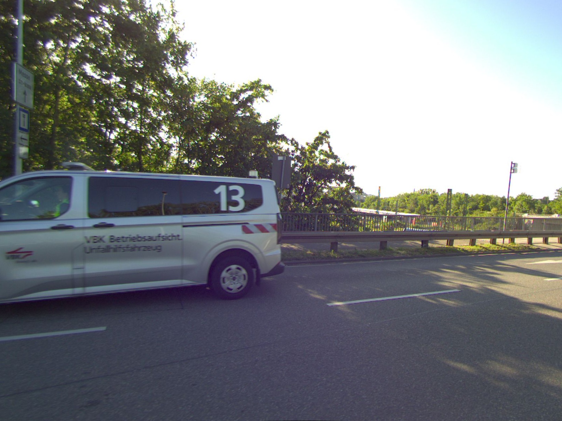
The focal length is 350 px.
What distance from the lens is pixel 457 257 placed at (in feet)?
35.3

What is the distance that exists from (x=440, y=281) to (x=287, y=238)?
140 inches

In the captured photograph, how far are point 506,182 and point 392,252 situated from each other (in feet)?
23.4

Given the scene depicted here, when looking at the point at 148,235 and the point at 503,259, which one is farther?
the point at 503,259

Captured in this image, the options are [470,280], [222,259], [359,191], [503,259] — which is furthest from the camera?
[359,191]

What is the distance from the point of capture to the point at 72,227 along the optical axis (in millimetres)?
4794

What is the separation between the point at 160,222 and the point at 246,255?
141 cm

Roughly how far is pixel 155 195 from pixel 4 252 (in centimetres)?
189

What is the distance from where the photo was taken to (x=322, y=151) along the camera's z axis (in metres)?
19.0

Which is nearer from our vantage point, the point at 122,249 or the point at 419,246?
the point at 122,249

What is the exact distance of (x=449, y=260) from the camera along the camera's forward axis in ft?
32.8

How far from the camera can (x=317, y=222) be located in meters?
6.24

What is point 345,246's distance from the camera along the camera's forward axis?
454 inches

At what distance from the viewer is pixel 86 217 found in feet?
16.4

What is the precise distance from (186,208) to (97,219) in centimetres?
118

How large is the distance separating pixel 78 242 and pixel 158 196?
117 centimetres

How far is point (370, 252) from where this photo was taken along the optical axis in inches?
421

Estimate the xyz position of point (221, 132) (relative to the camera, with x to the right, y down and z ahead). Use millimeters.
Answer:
(-2047, -2629, 12283)

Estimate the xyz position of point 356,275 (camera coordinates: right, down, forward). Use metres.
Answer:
(1.68, 1.39, 7.56)

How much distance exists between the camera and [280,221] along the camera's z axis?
5.99 m

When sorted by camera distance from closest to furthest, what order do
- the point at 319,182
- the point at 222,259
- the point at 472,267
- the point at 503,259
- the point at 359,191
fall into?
the point at 222,259
the point at 472,267
the point at 503,259
the point at 319,182
the point at 359,191

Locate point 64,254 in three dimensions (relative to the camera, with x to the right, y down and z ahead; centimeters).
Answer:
(-283, 56, 475)

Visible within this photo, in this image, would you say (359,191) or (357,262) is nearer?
(357,262)
